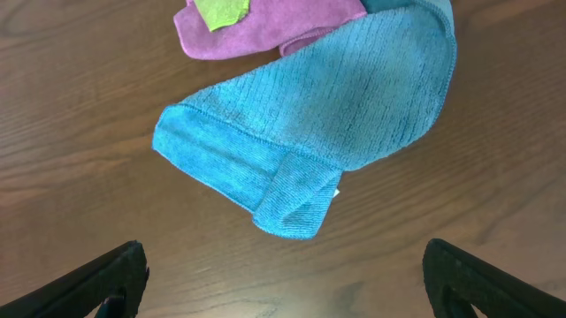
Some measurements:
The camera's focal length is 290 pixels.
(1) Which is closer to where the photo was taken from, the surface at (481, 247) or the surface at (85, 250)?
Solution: the surface at (481, 247)
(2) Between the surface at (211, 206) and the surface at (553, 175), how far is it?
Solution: ~11.6 inches
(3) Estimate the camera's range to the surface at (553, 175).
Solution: ~9.1 inches
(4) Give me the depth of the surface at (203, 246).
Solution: ~10.7 inches
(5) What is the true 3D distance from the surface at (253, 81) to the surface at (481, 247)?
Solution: ~9.7 inches
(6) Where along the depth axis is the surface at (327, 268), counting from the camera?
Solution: ~9.8 inches
